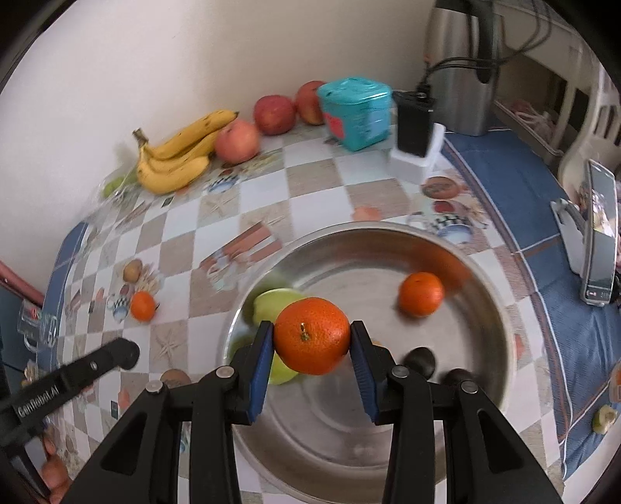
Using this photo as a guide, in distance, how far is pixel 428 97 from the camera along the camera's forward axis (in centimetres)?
16.8

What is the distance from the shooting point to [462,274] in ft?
0.545

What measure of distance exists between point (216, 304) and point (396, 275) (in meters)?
0.180

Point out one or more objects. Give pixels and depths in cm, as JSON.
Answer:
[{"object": "steel bowl", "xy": [501, 310], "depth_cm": 13.6}, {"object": "large tangerine", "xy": [312, 335], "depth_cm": 10.5}]

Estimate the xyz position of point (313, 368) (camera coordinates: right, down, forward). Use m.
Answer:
(0.002, 0.049, 0.107)

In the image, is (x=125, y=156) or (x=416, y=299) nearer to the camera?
(x=416, y=299)

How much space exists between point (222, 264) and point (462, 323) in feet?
0.810

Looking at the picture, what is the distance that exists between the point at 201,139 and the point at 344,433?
46.5 centimetres

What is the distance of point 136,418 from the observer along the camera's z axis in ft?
0.159

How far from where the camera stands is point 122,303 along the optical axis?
270mm

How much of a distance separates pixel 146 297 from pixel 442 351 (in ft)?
1.021

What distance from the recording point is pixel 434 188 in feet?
0.789

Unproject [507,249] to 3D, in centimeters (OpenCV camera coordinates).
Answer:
(20.8, -1.8, 18.5)

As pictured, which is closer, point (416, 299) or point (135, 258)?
point (416, 299)

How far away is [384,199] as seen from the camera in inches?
9.68

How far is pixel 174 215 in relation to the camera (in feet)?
1.040

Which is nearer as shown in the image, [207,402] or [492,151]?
[207,402]

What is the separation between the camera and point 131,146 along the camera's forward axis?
0.376 meters
